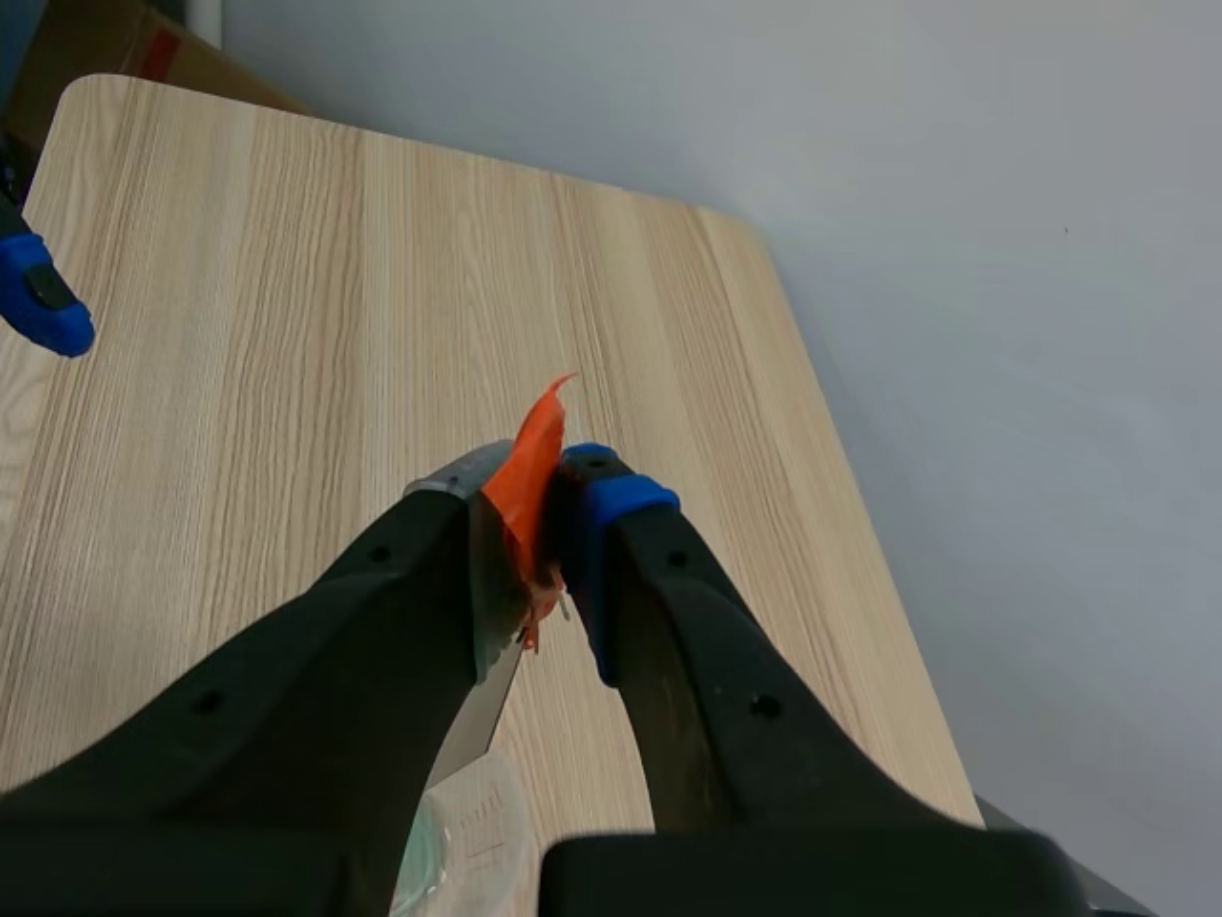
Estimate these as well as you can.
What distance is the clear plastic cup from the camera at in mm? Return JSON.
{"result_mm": 371}

